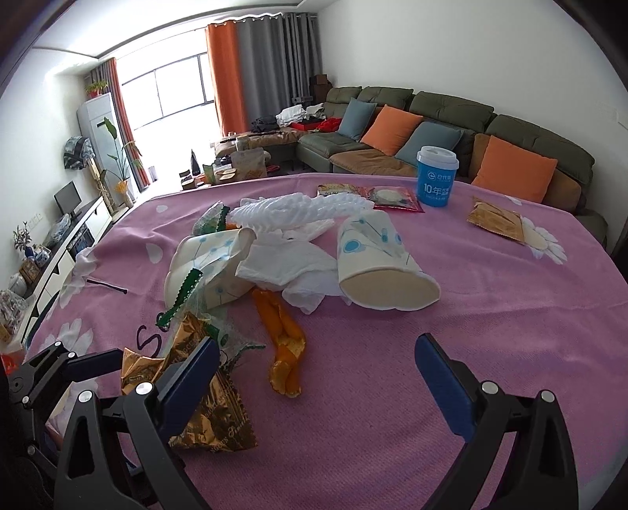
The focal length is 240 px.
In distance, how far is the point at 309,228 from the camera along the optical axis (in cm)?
23.8

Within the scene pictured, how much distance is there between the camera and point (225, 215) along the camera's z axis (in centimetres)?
21.9

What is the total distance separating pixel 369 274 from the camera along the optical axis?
13.9 centimetres

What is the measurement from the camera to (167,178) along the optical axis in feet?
9.943

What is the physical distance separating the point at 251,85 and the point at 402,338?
3779mm

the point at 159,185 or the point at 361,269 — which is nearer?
the point at 361,269

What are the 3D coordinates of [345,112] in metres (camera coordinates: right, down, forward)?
(0.277, -1.516, 1.911)

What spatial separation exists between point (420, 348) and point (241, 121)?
3.728 m

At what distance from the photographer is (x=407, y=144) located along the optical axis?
134.7 cm

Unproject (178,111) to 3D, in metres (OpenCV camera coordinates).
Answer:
(-2.609, -3.064, 3.262)

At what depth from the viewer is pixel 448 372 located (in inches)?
2.92

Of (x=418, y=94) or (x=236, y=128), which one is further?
(x=236, y=128)

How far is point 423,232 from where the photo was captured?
247 mm

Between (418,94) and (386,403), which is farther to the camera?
(418,94)

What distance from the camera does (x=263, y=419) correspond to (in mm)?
122

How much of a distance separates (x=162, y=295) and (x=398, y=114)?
1.817 metres

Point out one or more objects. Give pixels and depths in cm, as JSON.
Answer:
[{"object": "orange wrapper", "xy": [285, 345], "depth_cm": 15.0}, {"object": "red packet", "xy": [389, 196], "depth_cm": 30.1}, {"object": "blue cup", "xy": [436, 177], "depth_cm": 26.4}, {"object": "brown packet", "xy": [499, 220], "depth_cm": 24.0}]

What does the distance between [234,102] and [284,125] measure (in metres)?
1.064
